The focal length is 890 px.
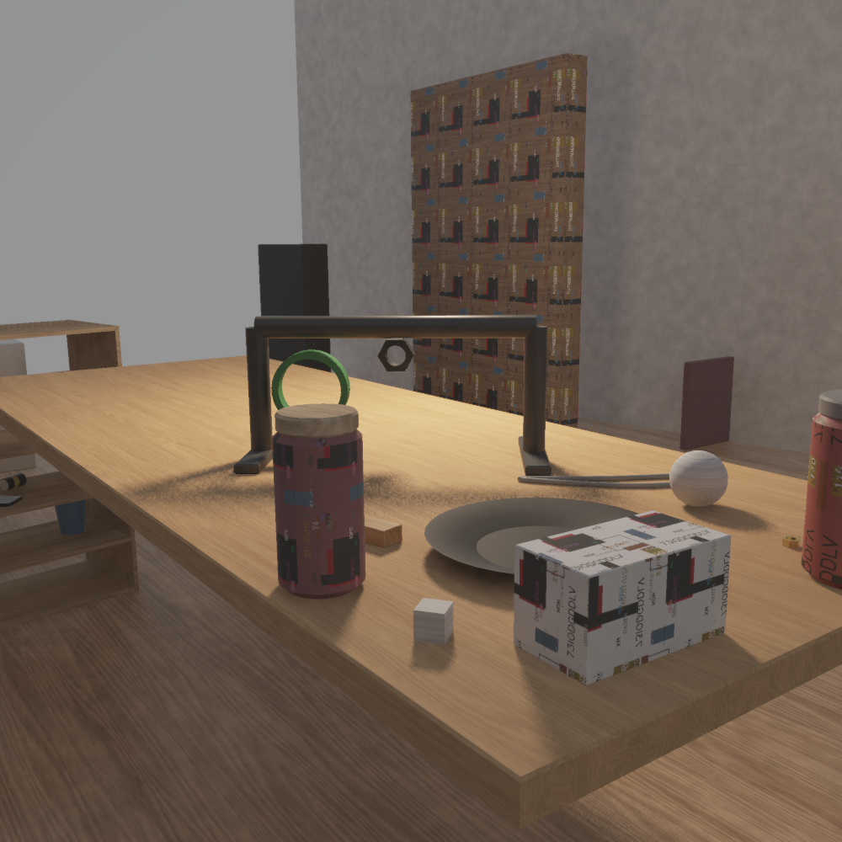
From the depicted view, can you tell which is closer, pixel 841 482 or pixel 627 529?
pixel 627 529

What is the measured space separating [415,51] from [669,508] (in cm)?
474.8

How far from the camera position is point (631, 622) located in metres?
0.555

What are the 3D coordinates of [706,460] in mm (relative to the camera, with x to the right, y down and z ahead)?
(281, 39, 877)

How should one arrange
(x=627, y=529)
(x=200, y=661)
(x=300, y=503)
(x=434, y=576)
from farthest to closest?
(x=200, y=661) > (x=434, y=576) > (x=300, y=503) > (x=627, y=529)

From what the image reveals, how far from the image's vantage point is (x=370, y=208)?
18.185ft

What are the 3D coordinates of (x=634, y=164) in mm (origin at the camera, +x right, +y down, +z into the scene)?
(1013, -1217, 4226)

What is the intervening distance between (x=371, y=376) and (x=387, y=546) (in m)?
5.006

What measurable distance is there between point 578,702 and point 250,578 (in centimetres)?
30.6

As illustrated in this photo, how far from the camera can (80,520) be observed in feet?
7.861

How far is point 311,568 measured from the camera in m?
0.666

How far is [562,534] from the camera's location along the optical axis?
1.975ft

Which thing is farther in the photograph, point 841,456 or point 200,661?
point 200,661

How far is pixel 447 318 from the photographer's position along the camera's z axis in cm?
106.2

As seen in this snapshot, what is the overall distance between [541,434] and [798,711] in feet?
3.483

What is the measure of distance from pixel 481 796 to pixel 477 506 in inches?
15.40

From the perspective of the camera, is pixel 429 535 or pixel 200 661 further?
pixel 200 661

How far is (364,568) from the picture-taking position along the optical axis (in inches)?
27.39

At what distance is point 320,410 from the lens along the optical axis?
67.7cm

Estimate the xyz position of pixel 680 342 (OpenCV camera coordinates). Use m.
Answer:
(1.223, -0.371, 4.194)

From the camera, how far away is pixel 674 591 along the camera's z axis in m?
0.573

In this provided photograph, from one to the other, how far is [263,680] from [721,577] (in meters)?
1.479

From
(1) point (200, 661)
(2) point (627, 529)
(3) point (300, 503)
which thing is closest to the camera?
(2) point (627, 529)
